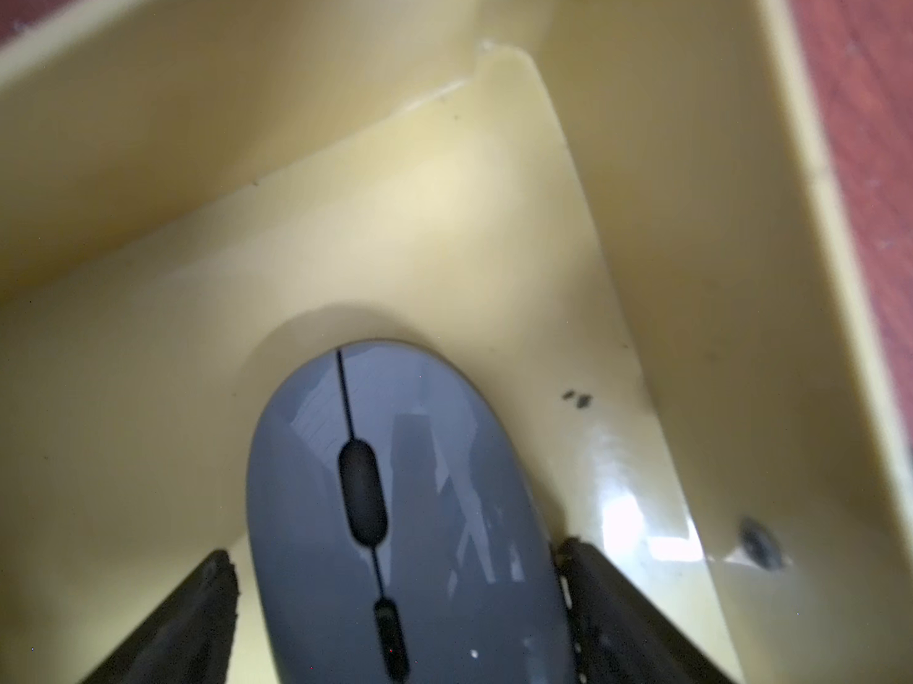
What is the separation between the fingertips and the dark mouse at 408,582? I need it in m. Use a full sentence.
The dark mouse at 408,582 lies roughly 0.012 m from the fingertips.
